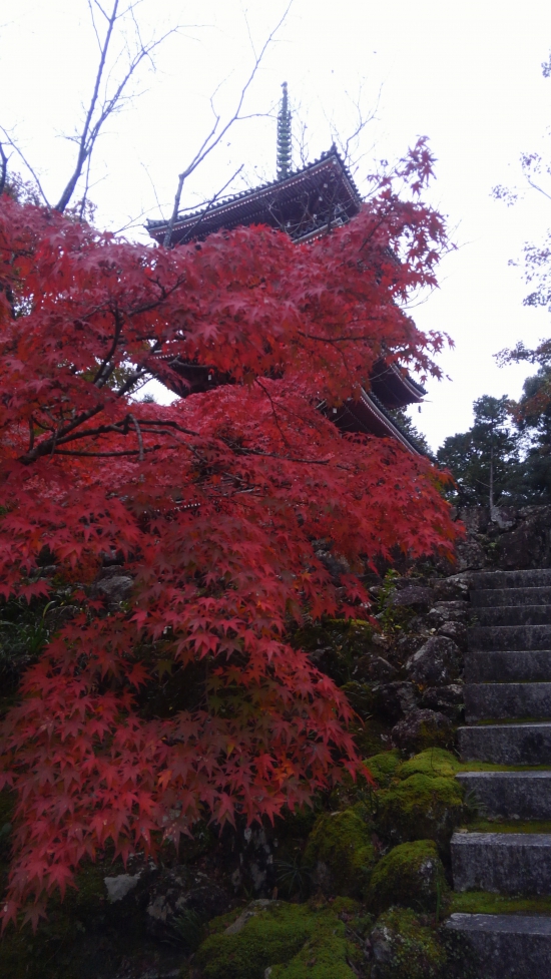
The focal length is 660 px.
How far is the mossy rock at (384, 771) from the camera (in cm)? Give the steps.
Opposite edges: (366, 767), (398, 753)
True size: about 22.8 cm
Apparent size = sqrt((398 - 366)^2 + (767 - 753)^2) = 35 px
Distance = focal length * true size / apparent size = 660 * 22.8 / 35 = 429.9 cm
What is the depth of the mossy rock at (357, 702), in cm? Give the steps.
Opposite edges: (349, 680), (369, 717)
True size: about 31.1 cm
Apparent size = sqrt((369 - 349)^2 + (717 - 680)^2) = 42 px
Distance = focal length * true size / apparent size = 660 * 31.1 / 42 = 488.7 cm
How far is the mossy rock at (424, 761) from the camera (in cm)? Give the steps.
Opposite edges: (396, 770), (460, 767)
True size: about 39.6 cm
Apparent size = sqrt((460 - 396)^2 + (770 - 767)^2) = 64 px
Distance = focal length * true size / apparent size = 660 * 39.6 / 64 = 408.4 cm
